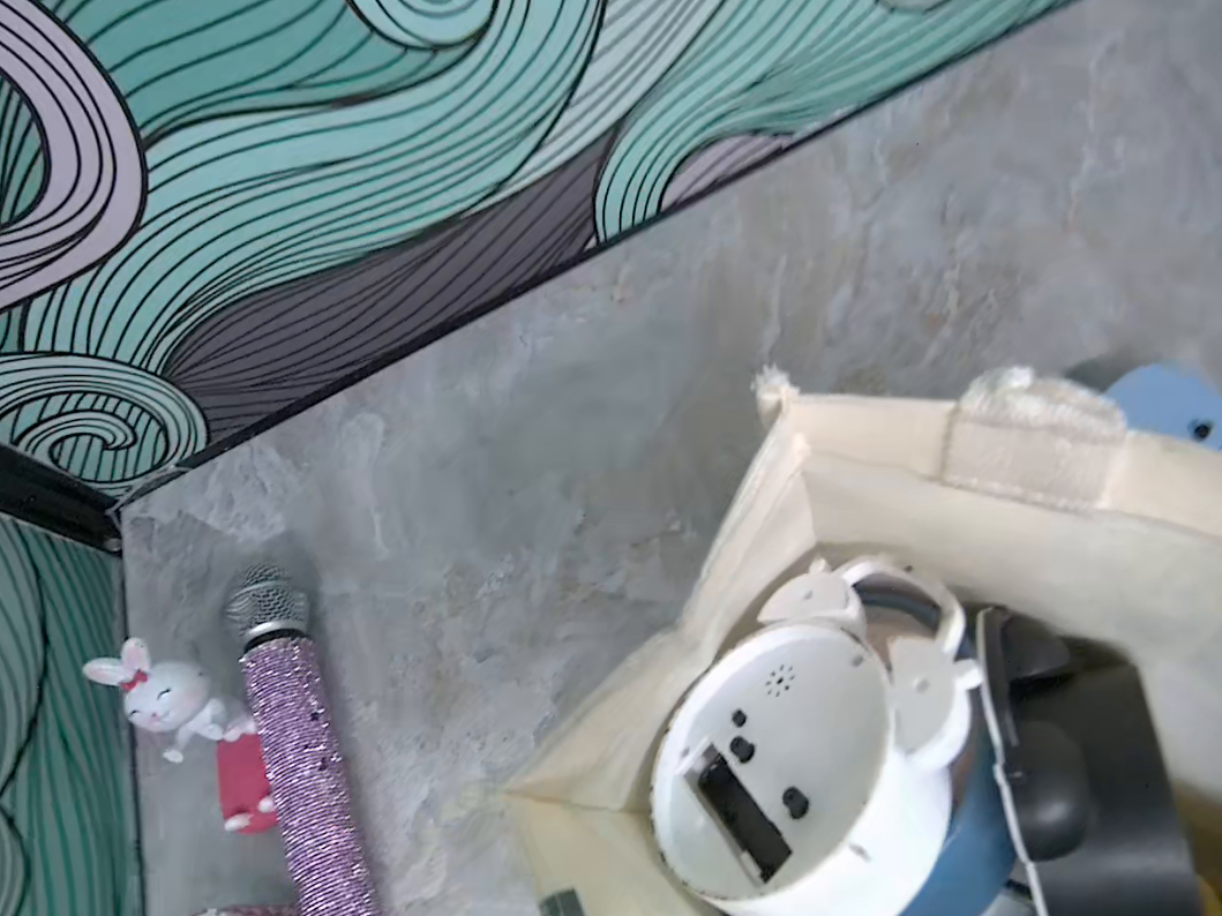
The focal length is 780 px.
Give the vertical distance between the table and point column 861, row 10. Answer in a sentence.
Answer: Relative to the table, the height of point column 861, row 10 is 4.6 centimeters.
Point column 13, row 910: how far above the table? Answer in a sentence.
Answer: Point column 13, row 910 is 5.4 centimeters above the table.
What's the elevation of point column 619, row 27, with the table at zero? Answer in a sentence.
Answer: Point column 619, row 27 is 11.2 centimeters above the table.
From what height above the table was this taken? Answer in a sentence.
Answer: The lens's height over the table is 42.8 centimeters.
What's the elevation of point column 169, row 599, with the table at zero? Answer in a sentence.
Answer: Relative to the table, the height of point column 169, row 599 is 0.0 centimeters.
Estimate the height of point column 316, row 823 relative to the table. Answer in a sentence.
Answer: Measured up from the table, point column 316, row 823 is at 3.2 centimeters.
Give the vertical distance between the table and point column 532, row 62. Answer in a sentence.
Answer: Point column 532, row 62 is 12.0 centimeters above the table.
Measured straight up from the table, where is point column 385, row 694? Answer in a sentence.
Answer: Relative to the table, the height of point column 385, row 694 is 0.0 centimeters.
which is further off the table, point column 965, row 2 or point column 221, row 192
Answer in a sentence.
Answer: Of point column 965, row 2 and point column 221, row 192, point column 221, row 192 is higher.
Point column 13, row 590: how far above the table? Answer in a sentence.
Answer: Point column 13, row 590 is 6.6 centimeters above the table.
